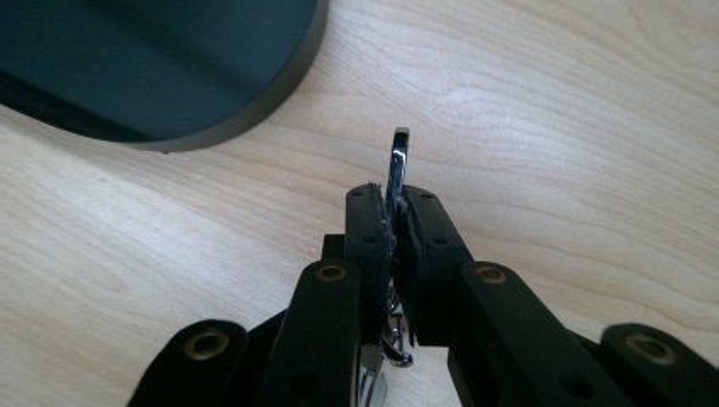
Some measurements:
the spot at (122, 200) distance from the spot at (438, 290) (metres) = 0.163
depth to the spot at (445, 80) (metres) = 0.177
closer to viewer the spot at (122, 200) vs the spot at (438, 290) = spot at (438, 290)
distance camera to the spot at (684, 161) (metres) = 0.180
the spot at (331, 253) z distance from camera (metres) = 0.090
